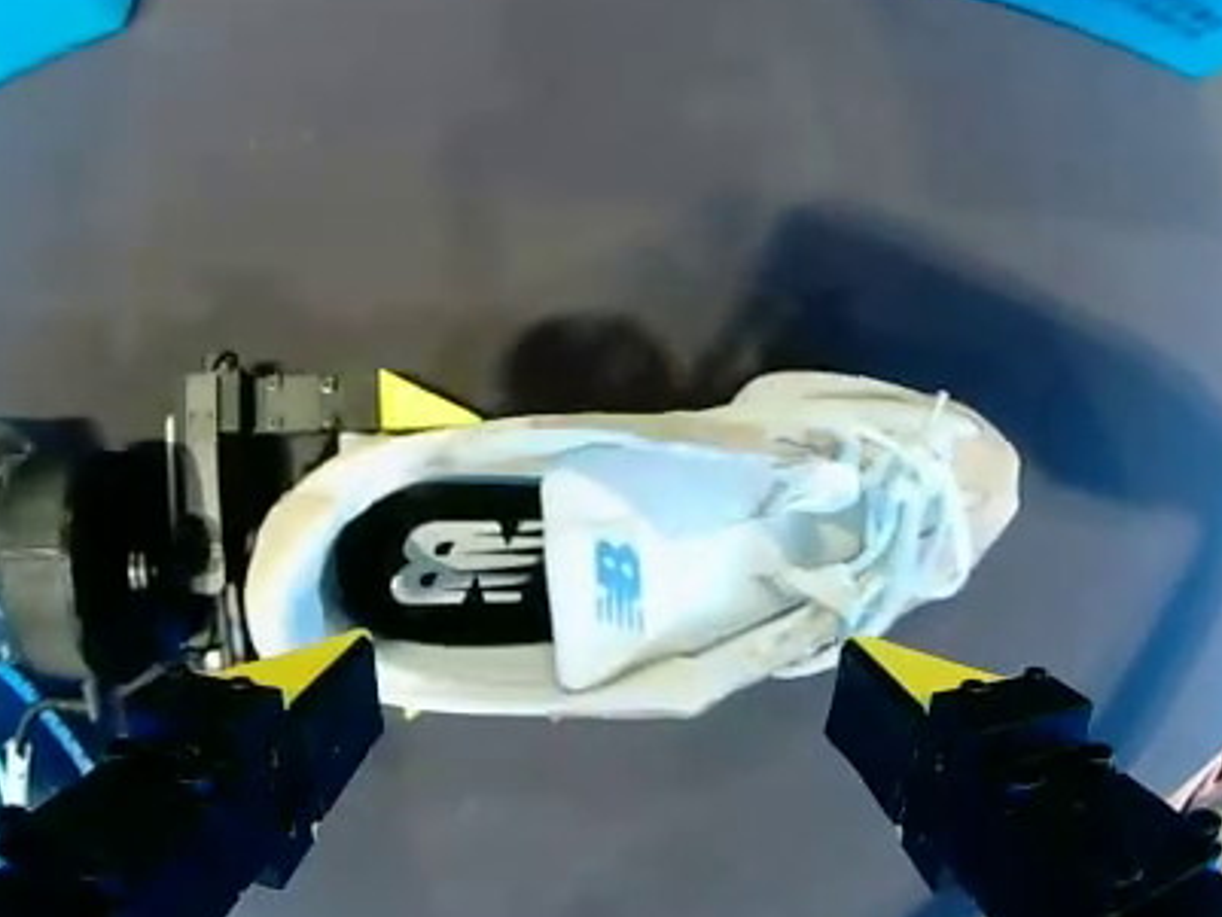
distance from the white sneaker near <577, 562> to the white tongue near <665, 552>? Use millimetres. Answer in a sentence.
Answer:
The distance from the white sneaker near <577, 562> to the white tongue near <665, 552> is 25 millimetres.
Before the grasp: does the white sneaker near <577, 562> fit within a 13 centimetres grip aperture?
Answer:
Yes.
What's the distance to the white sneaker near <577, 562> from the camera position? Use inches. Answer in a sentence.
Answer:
The white sneaker near <577, 562> has a depth from the camera of 6.4 inches.
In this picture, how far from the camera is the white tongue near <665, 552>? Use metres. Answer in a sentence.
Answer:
The estimated depth of the white tongue near <665, 552> from the camera is 0.172 metres.
